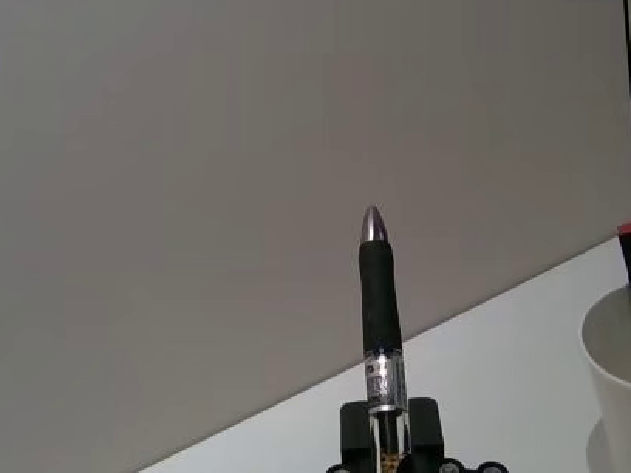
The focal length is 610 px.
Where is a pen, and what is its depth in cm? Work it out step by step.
Location: (381, 314)
Edge pixels: (365, 374), (403, 370)
Apparent size = sqrt((403 - 365)**2 + (374 - 370)**2) = 38 px
True size ~ 1.1 cm
Depth = focal length * true size / apparent size = 610 * 1.1 / 38 = 17.7 cm
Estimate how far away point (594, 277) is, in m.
0.506
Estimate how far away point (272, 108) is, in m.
0.406
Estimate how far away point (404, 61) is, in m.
0.428
